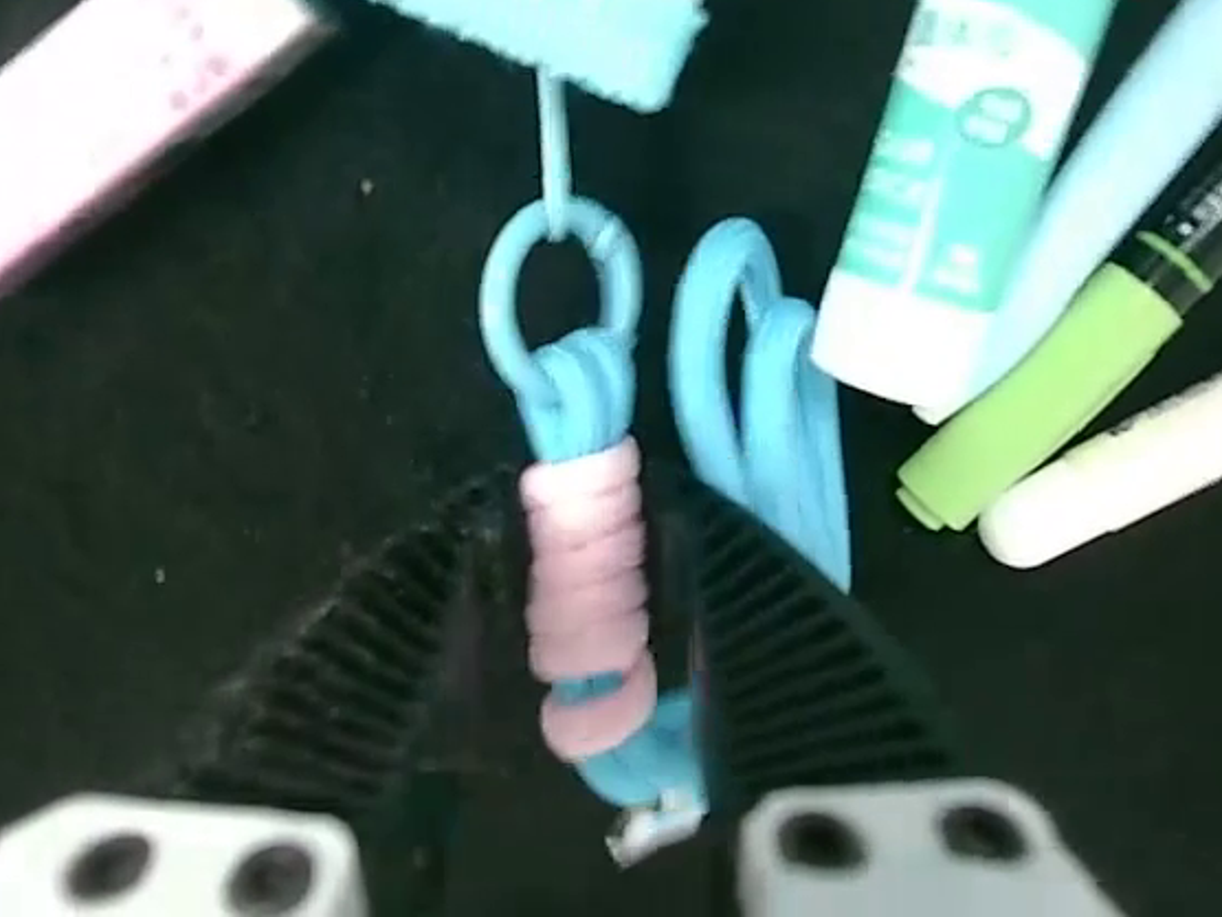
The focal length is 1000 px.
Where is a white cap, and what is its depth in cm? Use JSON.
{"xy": [1045, 515], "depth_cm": 13.7}
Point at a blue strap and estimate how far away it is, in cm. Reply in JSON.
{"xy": [776, 465], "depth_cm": 12.6}
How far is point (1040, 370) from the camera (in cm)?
12.8
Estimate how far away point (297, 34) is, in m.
0.110
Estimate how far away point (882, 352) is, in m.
0.120
